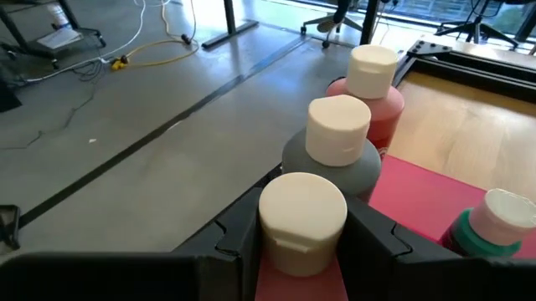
Operator: In a depth map where nearer surfaces are rendered brighter, which of the white cap at [302, 203] or the pink bottle at [365, 84] would appear darker?
Robot: the pink bottle
Operator: Is the pink bottle at [365, 84] lost if only the left half of the frame is kept?
Robot: yes
Operator: Does moving the pink bottle at [365, 84] to the image centre require decreasing its x-coordinate?
Robot: yes
Operator: Cutting a taut straight cable from the camera to each object, which object, the pink bottle at [365, 84] or the white cap at [302, 203], gets the longer cable?
Robot: the pink bottle
